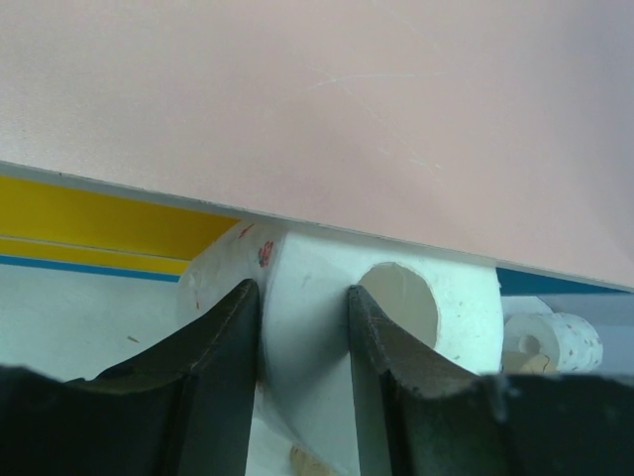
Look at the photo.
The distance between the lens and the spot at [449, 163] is 153 mm.
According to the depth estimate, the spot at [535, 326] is 699 mm from the camera.
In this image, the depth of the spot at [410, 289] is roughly 158 mm.
